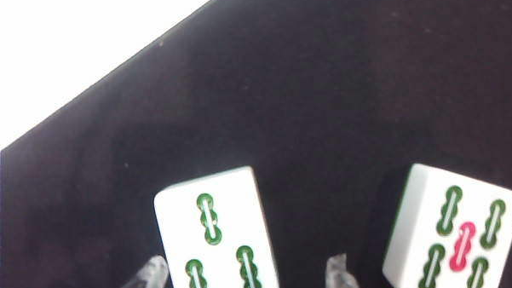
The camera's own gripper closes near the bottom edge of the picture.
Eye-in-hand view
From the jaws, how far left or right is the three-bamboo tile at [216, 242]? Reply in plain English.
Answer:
Roughly 1.1 cm left.
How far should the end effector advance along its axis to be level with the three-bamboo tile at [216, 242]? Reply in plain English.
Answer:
I'd say 2.6 cm.
